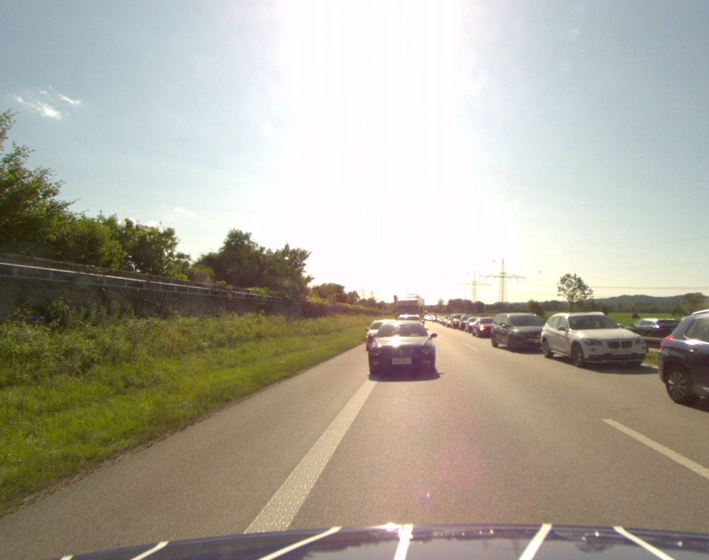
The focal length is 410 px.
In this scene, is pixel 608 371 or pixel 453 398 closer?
pixel 453 398

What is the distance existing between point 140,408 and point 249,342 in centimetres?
1055

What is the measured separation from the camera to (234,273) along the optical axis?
89.6 ft

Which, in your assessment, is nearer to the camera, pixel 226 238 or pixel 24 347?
pixel 24 347

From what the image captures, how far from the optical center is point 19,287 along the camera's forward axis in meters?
10.2

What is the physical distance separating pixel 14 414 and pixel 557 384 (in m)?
10.3

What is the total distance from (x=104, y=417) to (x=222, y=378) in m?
4.16

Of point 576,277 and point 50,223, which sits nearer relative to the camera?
point 50,223

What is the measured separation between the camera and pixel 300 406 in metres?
7.91

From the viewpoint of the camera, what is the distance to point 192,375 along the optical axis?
11850 millimetres

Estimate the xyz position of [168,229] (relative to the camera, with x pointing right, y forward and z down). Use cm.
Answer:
(-736, 1828, -196)

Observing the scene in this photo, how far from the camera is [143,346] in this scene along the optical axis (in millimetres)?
11811

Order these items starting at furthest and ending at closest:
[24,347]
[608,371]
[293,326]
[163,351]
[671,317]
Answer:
1. [671,317]
2. [293,326]
3. [163,351]
4. [608,371]
5. [24,347]

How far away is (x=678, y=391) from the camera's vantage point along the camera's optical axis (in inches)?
226

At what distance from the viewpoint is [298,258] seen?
111 ft

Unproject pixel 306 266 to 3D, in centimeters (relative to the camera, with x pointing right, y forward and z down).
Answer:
(-357, 3441, -99)

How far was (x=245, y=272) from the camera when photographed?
1005 inches

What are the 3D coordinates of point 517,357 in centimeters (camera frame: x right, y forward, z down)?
(626, 1451, 293)

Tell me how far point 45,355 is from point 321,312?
28.8 meters

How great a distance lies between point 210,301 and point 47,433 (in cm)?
1183

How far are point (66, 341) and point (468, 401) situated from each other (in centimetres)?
907

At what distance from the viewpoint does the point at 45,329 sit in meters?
10.4

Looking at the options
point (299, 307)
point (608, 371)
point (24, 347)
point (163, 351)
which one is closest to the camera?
point (24, 347)
